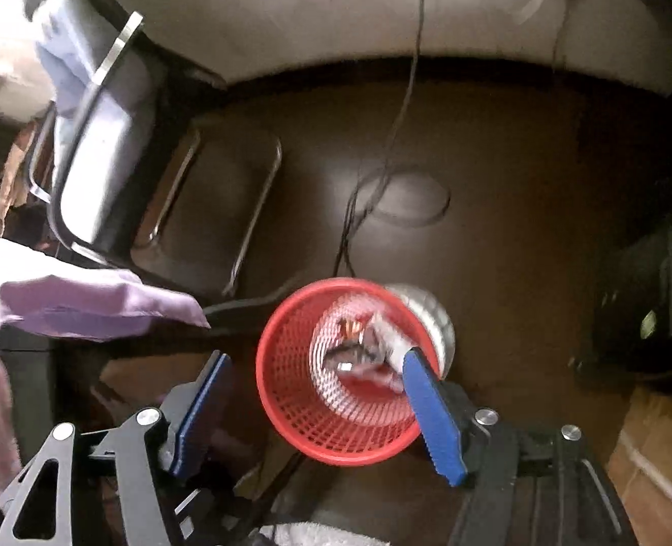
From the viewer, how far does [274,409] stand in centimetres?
34.1

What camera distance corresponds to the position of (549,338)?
58.5 cm

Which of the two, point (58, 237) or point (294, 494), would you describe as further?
point (294, 494)

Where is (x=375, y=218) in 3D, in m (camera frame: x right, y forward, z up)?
(0.098, 0.771, 0.135)

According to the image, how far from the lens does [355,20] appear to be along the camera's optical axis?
566 mm

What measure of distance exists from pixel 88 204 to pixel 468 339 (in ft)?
2.716

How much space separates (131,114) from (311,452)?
0.584 metres

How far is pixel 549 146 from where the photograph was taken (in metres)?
0.628

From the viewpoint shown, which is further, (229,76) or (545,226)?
(229,76)

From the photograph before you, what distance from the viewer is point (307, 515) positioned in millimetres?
707

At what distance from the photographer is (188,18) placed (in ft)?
1.793

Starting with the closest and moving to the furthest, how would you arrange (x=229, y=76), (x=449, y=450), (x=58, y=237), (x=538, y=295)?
(x=449, y=450), (x=58, y=237), (x=538, y=295), (x=229, y=76)

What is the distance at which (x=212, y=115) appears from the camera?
1.054 metres

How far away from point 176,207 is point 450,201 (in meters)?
0.932

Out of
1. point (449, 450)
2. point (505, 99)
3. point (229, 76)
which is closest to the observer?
point (449, 450)

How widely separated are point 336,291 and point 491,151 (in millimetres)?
618

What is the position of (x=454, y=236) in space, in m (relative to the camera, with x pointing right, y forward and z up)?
(0.279, 0.697, 0.084)

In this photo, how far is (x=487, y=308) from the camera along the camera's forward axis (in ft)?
2.134

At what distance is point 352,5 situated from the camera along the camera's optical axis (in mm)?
515

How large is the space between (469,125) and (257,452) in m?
1.086

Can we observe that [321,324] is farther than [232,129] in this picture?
No

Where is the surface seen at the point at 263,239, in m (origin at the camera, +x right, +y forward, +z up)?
(-0.205, 0.876, 0.095)

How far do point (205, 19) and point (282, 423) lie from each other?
908 millimetres
